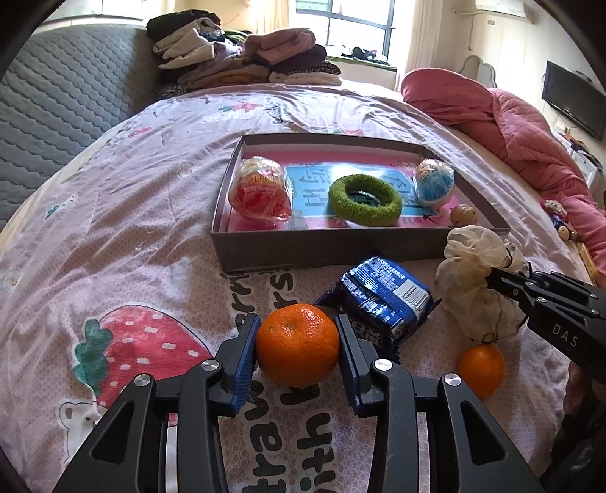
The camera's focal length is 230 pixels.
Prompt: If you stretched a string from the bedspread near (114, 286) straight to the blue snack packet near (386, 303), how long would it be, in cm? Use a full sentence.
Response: Taking depth into account, the bedspread near (114, 286) and the blue snack packet near (386, 303) are 20.3 centimetres apart.

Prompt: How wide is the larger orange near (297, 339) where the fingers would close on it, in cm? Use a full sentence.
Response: Measured across, the larger orange near (297, 339) comes to 3.6 centimetres.

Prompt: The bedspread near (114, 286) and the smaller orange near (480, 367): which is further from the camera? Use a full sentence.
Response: Measured from the camera, the farther of the bedspread near (114, 286) and the smaller orange near (480, 367) is the bedspread.

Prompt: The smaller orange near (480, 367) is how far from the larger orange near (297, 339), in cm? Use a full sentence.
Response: Measured in 3D, the distance from the larger orange near (297, 339) to the smaller orange near (480, 367) is 11.7 centimetres.

